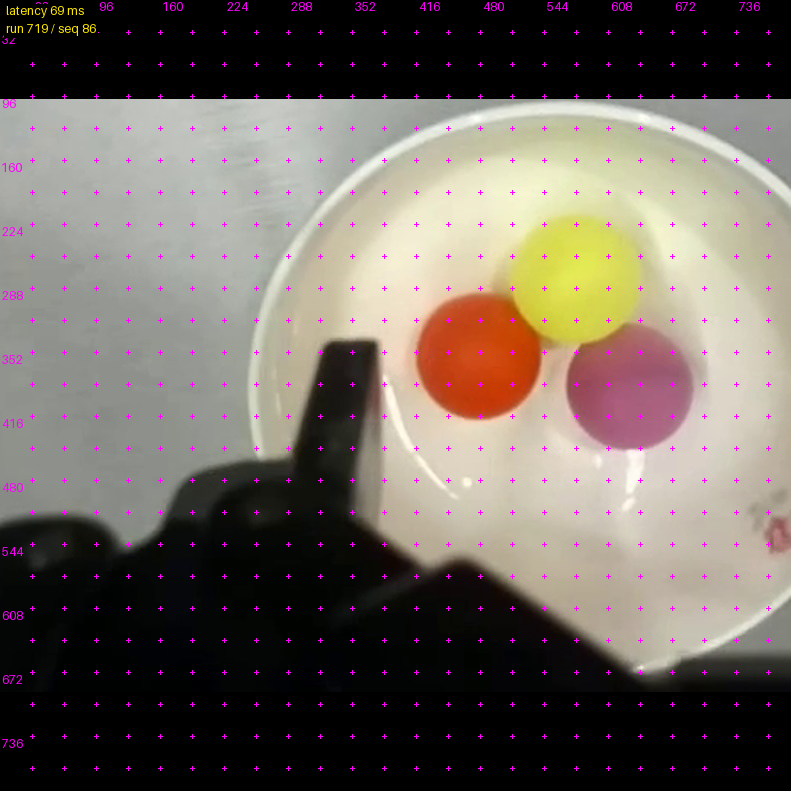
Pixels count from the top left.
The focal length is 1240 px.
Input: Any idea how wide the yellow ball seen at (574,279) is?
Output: 4.0 cm
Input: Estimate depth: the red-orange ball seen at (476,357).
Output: 37.4 cm
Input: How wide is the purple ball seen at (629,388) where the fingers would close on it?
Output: 3.8 cm
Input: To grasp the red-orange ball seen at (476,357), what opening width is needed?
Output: 3.8 cm
